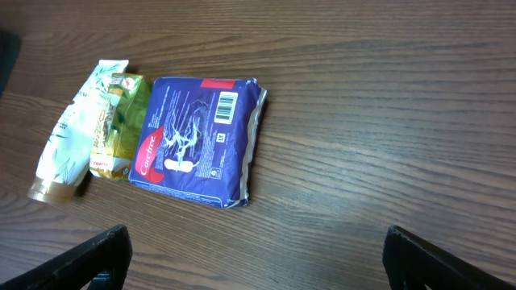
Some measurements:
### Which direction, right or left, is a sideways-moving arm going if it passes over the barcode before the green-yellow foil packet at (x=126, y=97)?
left

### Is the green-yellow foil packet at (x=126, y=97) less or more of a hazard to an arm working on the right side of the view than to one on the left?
less

